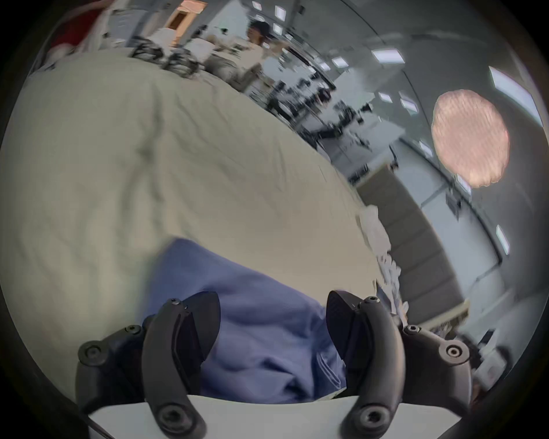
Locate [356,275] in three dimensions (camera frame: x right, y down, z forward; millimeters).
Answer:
(212, 145, 378)

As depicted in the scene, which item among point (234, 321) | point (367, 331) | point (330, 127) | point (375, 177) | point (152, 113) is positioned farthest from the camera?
point (330, 127)

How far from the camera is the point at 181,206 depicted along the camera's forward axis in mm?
162

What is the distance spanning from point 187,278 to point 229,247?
6.4cm

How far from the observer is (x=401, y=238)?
0.819 metres

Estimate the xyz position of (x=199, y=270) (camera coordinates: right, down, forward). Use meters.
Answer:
(-0.065, 0.044, 0.128)

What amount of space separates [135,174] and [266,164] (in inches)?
11.02

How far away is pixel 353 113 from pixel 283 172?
2670 millimetres

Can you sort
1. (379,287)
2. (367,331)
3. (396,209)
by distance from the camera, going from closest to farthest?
(367,331) → (379,287) → (396,209)

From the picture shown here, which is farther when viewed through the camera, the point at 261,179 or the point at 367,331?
the point at 261,179

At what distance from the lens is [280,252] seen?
23.5cm

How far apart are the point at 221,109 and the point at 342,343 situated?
558 millimetres

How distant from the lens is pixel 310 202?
0.414 meters

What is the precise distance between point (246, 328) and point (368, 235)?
25.88 inches

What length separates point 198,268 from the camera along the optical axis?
0.423ft

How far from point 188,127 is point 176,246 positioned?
0.779ft

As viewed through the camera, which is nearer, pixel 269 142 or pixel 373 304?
pixel 373 304

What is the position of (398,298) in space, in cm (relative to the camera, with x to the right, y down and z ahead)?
(62.1, 39.5, 60.6)

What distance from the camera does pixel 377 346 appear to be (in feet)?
0.147

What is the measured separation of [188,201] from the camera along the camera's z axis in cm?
17.1

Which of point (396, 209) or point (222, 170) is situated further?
point (396, 209)

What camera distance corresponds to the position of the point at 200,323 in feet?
0.242

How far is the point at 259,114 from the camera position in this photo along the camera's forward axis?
638 millimetres
